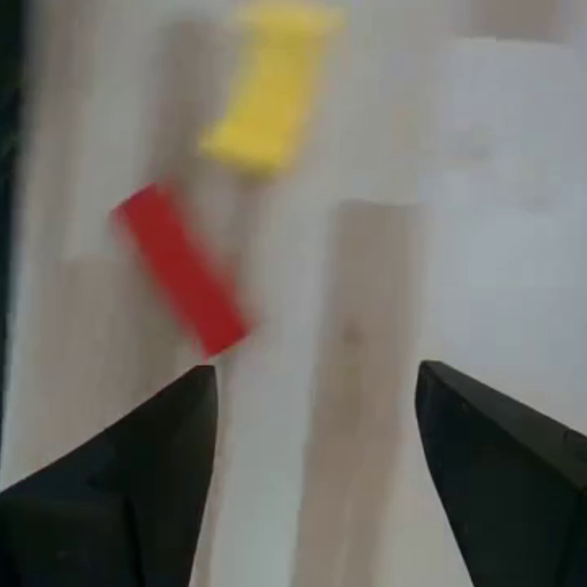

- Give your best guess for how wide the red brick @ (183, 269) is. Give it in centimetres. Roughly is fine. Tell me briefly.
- Approximately 3 centimeters.
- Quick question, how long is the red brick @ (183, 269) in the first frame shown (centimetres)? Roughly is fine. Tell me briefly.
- Maybe 8 centimeters.
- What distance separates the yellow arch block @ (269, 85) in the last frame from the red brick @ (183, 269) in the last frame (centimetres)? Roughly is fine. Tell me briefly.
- About 9 centimeters.
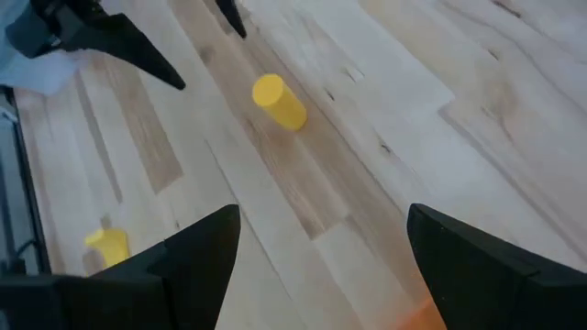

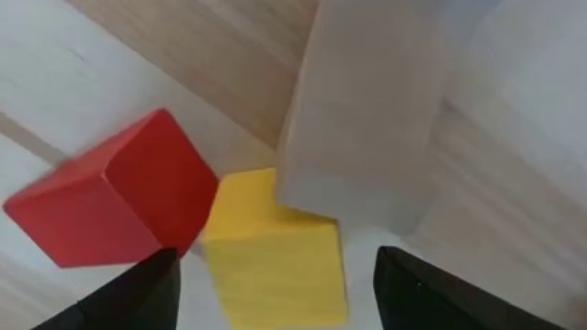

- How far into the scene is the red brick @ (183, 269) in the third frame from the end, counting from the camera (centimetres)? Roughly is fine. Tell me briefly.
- Somewhere near 24 centimeters.
